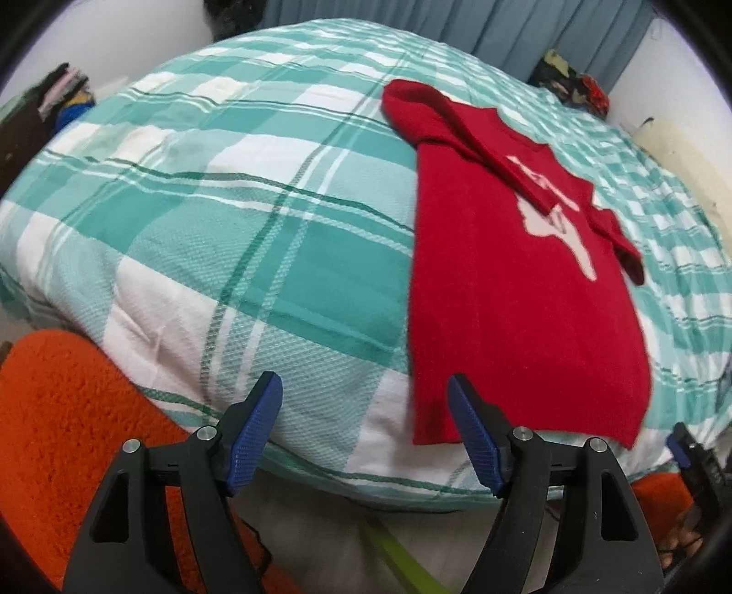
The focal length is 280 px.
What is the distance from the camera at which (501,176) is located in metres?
0.260

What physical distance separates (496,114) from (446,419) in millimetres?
496

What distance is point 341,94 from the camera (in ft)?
0.992

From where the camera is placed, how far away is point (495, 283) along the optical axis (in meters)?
0.173

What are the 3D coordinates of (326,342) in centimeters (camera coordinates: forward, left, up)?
(13.9, 1.8, -2.0)

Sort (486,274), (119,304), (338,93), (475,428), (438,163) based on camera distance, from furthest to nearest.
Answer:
1. (338,93)
2. (438,163)
3. (486,274)
4. (119,304)
5. (475,428)

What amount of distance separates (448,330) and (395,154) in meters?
0.182

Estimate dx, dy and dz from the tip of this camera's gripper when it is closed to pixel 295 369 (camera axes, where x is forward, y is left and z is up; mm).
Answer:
(5, 33, 1)

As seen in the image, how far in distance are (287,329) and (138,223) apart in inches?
5.03

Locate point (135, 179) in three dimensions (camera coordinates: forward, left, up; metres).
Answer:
(0.171, 0.201, 0.110)

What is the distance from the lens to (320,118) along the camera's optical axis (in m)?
0.258

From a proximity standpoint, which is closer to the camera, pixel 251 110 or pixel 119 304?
pixel 119 304

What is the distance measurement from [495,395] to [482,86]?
0.816 meters

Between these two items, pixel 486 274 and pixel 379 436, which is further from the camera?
pixel 486 274

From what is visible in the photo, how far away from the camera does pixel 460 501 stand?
167 millimetres

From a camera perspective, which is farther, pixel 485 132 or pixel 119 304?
pixel 485 132

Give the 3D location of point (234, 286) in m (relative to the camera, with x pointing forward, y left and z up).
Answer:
(0.136, 0.066, 0.009)

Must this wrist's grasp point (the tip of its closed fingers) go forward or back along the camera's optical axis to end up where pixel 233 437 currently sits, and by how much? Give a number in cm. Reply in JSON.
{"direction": "back", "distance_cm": 6.0}

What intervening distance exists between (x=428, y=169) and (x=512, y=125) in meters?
0.406

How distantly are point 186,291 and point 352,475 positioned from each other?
14.6 centimetres

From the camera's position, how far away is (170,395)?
0.434 ft

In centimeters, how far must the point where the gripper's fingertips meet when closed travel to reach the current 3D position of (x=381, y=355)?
1.9

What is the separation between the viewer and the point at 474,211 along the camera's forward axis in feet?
0.680

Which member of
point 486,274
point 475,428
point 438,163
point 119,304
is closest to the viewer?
point 475,428

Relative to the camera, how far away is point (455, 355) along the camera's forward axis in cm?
14.3

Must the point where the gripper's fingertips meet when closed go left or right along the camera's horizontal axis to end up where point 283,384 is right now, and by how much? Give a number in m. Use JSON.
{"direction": "left", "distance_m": 0.039}

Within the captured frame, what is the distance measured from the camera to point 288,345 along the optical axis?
13.5 centimetres
